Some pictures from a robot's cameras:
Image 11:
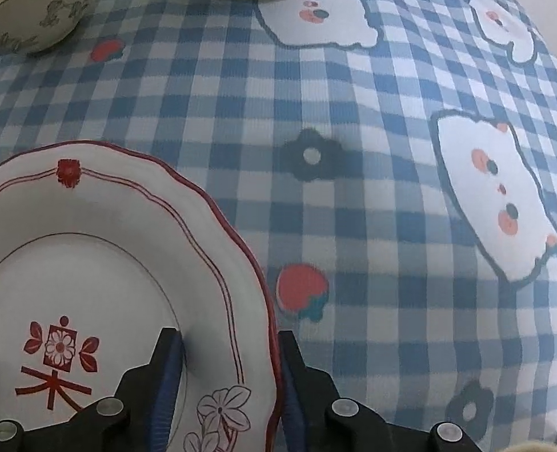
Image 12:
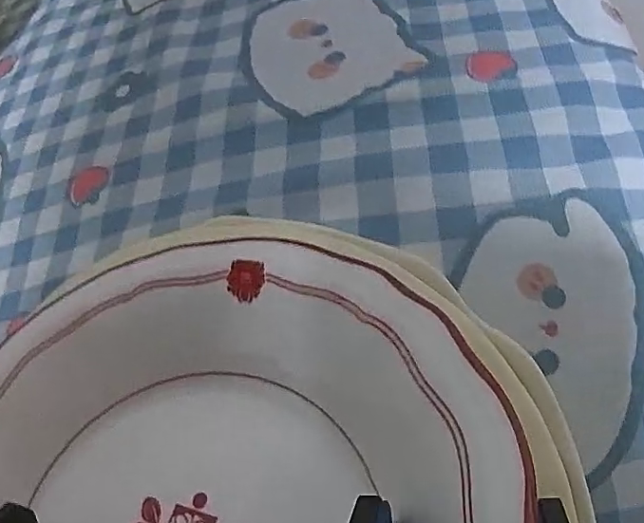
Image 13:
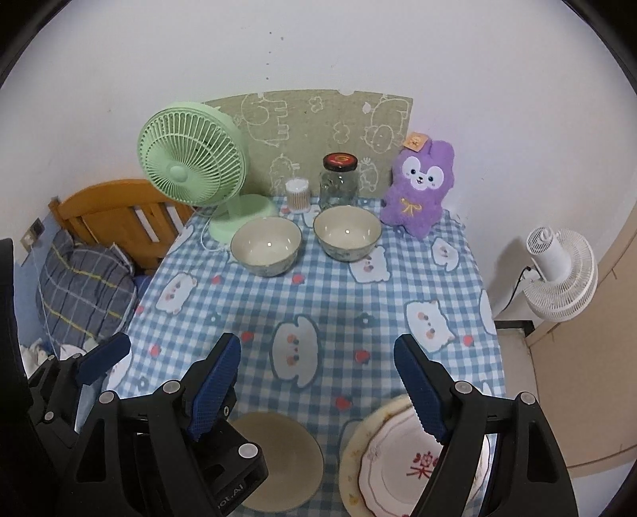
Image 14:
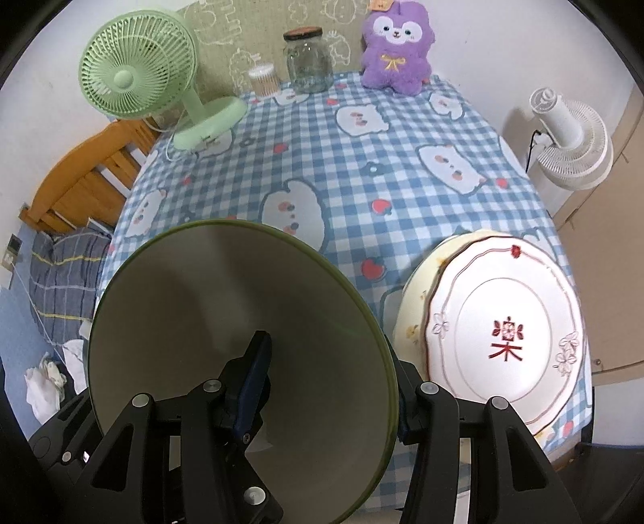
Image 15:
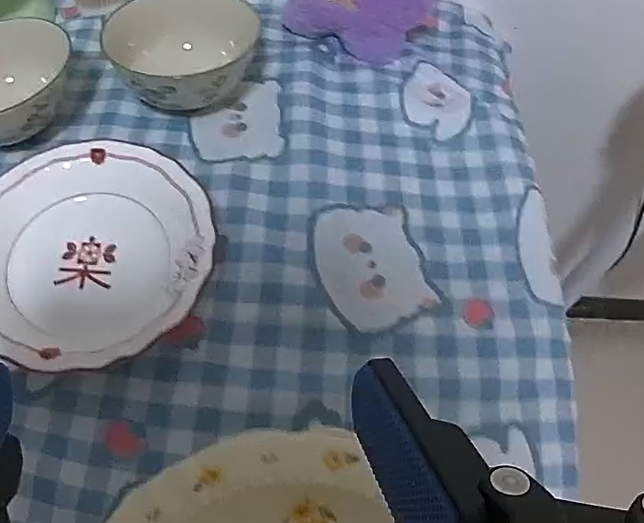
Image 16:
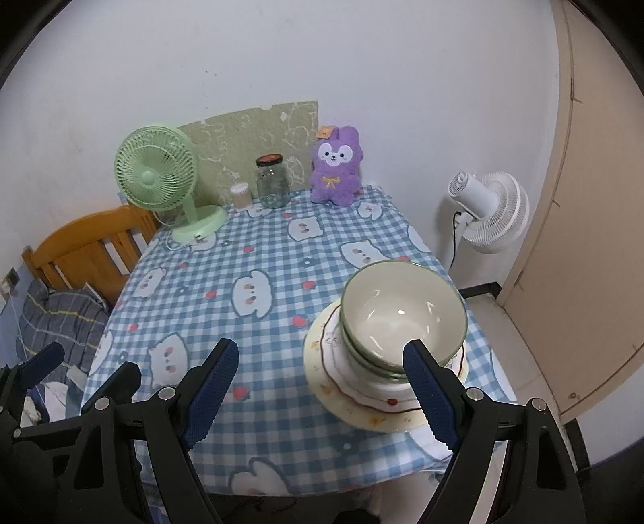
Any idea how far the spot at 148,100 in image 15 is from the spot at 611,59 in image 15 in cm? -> 58.3 centimeters
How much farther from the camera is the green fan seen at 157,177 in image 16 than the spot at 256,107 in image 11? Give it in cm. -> 23.9 centimeters
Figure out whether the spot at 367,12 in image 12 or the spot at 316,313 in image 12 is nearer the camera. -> the spot at 316,313 in image 12
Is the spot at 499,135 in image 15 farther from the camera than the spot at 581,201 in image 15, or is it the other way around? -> the spot at 581,201 in image 15
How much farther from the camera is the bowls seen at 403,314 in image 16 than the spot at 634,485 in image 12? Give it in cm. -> 11.1 centimeters
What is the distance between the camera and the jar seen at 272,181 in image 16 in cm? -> 60.6 centimeters
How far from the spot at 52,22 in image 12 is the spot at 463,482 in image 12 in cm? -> 41.4 centimeters
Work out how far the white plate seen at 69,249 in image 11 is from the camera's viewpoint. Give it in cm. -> 12.9 centimeters
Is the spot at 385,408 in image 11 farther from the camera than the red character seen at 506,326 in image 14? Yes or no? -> no
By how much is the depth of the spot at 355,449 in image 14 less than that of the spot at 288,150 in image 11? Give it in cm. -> 8.8 centimeters
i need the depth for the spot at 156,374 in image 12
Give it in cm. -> 16.3 centimeters
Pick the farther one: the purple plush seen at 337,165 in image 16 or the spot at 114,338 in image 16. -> the purple plush seen at 337,165 in image 16
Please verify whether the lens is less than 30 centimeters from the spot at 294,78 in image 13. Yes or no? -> no
